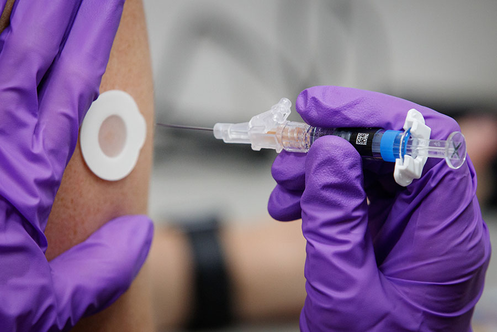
length of the syringe near (359, 138) (cm):
12
estimated depth of the syringe near (359, 138) (cm):
22
the needle near (184, 126) camera depth (cm):
26
the needle near (184, 126) real-world length (cm):
3
length (the syringe barrel near (351, 135)) (cm):
5
the round bandage near (112, 135) width (real) (cm):
4
